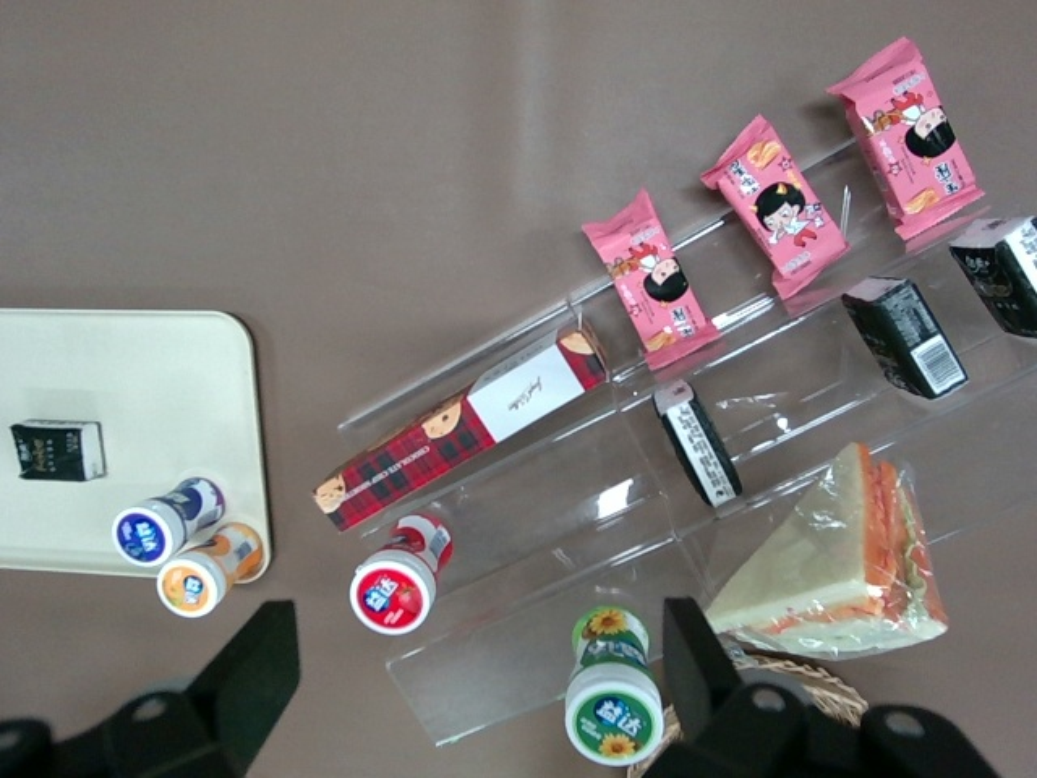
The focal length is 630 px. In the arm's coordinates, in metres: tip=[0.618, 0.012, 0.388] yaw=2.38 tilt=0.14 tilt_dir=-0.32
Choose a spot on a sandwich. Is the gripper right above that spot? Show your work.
Sandwich: pixel (836, 587)
Spot straight below the gripper: (567, 387)
Gap right in the picture ≈ 0.141 m
Gap up in the picture ≈ -0.076 m
Picture right, in the arm's axes = (cos(yaw), sin(yaw)) = (cos(2.38), sin(2.38)) = (-0.724, 0.690)
Picture up, in the arm's axes = (-sin(yaw), cos(yaw)) = (-0.690, -0.724)
Move = gap right * picture right + gap up * picture up = 0.141 * (-0.724, 0.690) + (-0.076) * (-0.690, -0.724) = (-0.050, 0.152) m
Goal = tip + move = (0.618, 0.012) + (-0.050, 0.152) = (0.568, 0.164) m
Length of the move = sqrt((-0.050)^2 + 0.152^2) = 0.160 m
Lined up (within 0.02 m)? 0.160 >= 0.02, so no
